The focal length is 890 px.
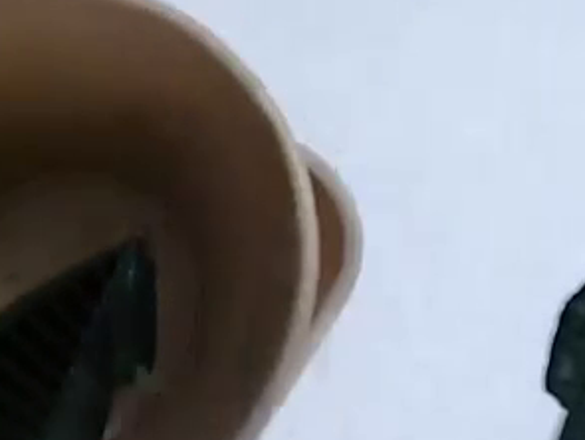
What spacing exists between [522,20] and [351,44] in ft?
0.219

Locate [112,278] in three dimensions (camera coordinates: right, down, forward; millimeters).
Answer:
(-25, 8, 122)

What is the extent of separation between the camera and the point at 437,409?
0.311m

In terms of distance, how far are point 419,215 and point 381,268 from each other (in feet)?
0.078

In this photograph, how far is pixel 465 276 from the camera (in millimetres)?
321

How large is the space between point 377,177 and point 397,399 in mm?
75

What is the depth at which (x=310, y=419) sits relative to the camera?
0.303m

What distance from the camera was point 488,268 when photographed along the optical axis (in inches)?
12.75

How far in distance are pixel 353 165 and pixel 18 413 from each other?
0.234 m

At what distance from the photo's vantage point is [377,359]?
1.018ft

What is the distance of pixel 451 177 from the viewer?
0.327m

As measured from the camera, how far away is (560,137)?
33.8cm

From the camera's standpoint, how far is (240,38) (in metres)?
0.319

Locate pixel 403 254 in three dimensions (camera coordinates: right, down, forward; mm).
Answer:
(38, 12, 319)

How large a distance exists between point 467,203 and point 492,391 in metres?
0.064

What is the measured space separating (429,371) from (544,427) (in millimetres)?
41

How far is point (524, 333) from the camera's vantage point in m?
0.322

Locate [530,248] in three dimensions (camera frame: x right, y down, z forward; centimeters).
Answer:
(8.3, 0.9, 32.8)
